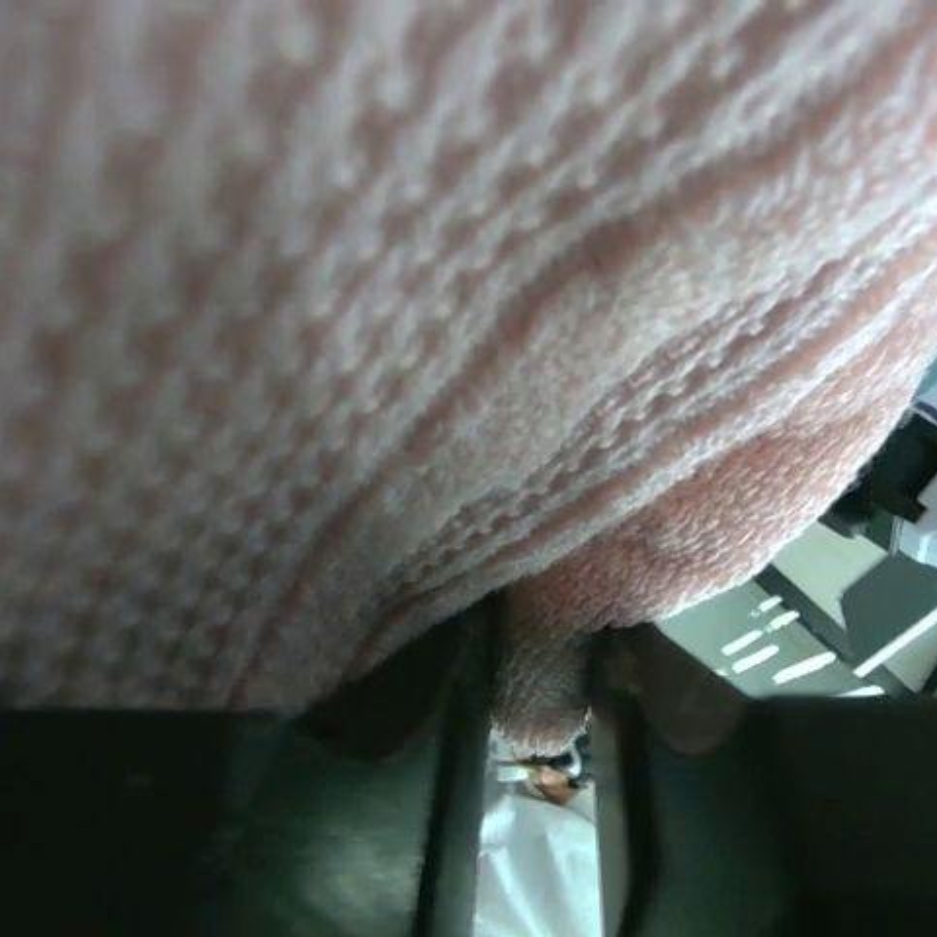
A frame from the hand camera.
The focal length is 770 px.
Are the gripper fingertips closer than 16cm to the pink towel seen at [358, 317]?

yes

